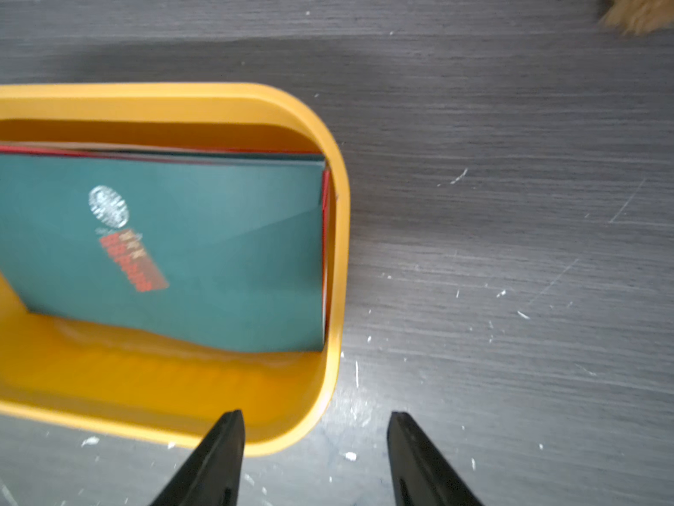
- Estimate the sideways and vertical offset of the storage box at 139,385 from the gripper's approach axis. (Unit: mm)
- left 117 millimeters, then down 59 millimeters
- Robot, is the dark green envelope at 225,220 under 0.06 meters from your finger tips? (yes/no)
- no
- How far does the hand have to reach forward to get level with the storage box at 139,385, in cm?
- about 6.6 centimeters
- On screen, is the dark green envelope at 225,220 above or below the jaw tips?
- above
